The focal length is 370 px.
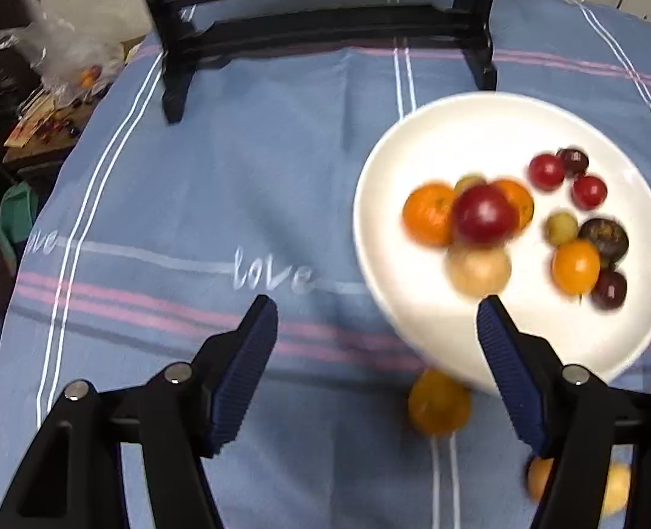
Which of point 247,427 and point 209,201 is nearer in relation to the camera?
point 247,427

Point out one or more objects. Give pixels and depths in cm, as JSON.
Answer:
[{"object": "big red plum", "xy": [483, 213], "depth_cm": 19.5}, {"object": "blue striped tablecloth", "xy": [255, 183], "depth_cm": 29.9}, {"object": "white plate", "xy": [437, 134], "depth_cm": 28.4}]

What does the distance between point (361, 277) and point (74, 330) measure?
23.9 centimetres

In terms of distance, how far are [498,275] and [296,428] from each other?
161 millimetres

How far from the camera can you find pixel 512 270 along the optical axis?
0.243 meters

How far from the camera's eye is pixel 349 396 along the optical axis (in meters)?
0.228

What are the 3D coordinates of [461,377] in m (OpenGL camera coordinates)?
(0.074, -0.066, -0.195)

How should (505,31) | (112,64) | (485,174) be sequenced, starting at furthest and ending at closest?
(112,64), (505,31), (485,174)

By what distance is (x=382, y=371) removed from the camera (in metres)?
0.231

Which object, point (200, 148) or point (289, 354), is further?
point (200, 148)

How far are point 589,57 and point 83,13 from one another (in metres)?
1.426

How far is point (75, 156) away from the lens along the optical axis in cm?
33.1

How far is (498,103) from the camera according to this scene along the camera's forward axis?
280mm

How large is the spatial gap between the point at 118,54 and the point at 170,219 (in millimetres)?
916

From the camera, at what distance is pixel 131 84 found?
376 mm

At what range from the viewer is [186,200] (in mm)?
300

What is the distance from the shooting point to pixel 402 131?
0.275m

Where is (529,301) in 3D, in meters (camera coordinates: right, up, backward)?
(0.141, -0.030, -0.233)
